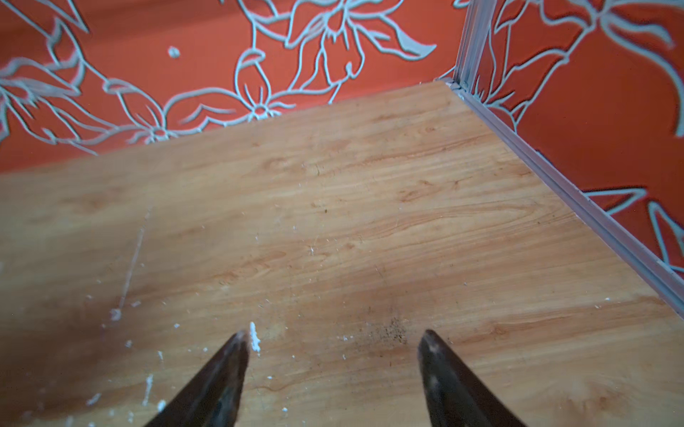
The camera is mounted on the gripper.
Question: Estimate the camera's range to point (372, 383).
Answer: 20.3 cm

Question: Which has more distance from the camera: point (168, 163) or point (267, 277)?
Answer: Point (168, 163)

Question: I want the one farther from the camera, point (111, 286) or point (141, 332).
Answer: Point (111, 286)

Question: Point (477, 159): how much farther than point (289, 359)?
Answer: 12.7 cm

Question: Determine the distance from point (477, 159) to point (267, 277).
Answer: 32.9 cm

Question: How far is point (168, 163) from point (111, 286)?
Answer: 23.5 cm

